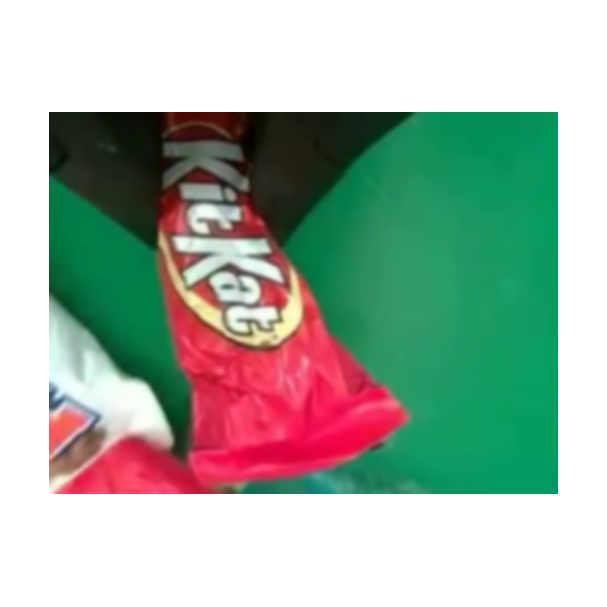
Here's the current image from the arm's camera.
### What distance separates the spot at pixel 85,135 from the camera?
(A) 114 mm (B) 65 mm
B

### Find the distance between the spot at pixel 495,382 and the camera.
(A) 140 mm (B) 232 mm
A

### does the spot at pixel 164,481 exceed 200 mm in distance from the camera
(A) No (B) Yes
A

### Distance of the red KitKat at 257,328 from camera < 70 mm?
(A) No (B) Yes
A

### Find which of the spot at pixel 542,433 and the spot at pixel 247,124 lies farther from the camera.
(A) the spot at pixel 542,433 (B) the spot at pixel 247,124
A

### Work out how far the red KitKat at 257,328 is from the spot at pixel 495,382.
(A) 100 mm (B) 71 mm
B

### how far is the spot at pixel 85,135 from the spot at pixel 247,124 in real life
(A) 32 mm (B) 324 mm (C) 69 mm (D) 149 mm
A

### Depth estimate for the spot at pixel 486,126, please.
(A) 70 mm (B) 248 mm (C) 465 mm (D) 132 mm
D

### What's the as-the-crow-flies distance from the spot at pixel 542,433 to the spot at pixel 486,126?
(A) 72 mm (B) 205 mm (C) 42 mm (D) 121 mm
A

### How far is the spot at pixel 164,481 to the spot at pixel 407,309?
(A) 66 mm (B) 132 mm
A

